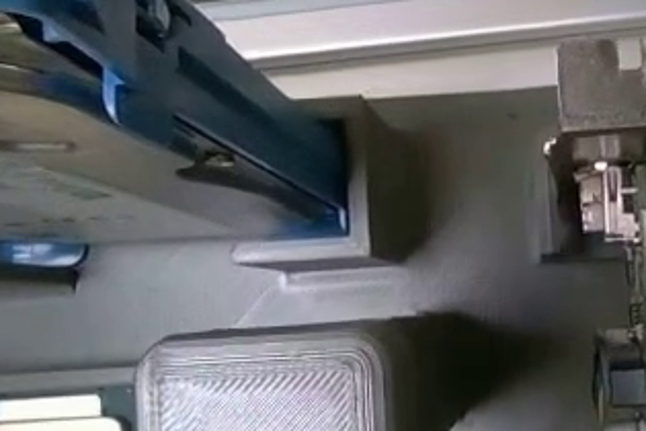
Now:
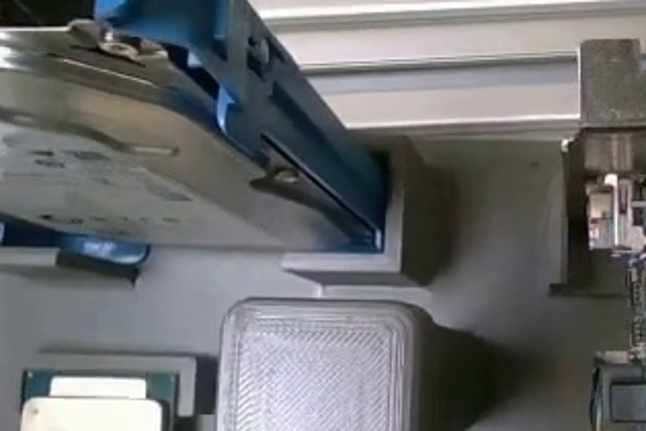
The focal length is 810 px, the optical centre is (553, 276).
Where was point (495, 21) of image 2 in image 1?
out of view
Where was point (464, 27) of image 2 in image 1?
out of view
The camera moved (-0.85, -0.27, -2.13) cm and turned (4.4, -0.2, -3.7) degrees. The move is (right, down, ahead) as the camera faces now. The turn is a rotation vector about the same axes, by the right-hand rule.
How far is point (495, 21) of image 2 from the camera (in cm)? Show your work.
In image 1: out of view, so can't triangulate
Depth by eye ≈ 26.4 cm
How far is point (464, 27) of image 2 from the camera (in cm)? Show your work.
In image 1: out of view, so can't triangulate
Depth by eye ≈ 26.4 cm
